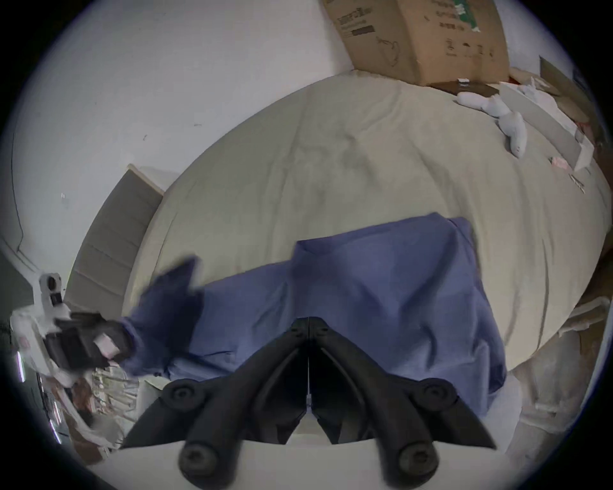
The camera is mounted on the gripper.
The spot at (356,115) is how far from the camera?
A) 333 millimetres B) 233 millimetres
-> A
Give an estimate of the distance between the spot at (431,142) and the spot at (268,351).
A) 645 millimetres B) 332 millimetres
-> B
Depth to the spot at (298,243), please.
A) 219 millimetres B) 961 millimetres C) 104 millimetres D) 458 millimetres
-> A
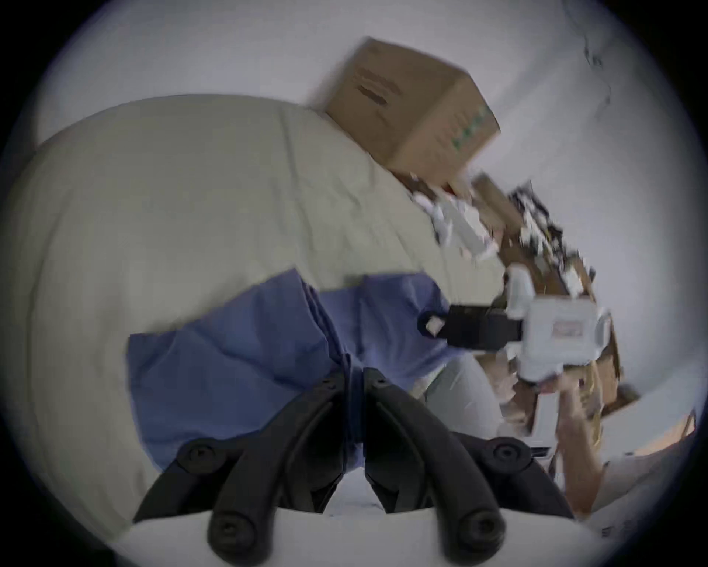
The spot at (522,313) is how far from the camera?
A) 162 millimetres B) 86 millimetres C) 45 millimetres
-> A
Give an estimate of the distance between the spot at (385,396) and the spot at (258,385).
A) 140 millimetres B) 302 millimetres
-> A
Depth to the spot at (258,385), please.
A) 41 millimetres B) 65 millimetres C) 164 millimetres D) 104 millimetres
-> C
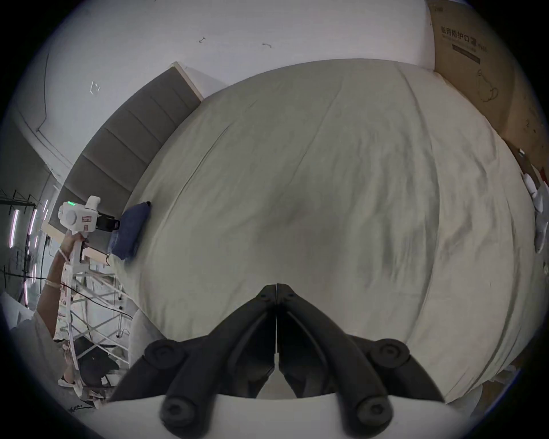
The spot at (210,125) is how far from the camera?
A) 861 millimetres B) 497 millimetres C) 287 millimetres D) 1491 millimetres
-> B
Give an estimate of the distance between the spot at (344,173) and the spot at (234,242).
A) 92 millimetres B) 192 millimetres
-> B
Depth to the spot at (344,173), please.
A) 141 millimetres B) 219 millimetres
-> B
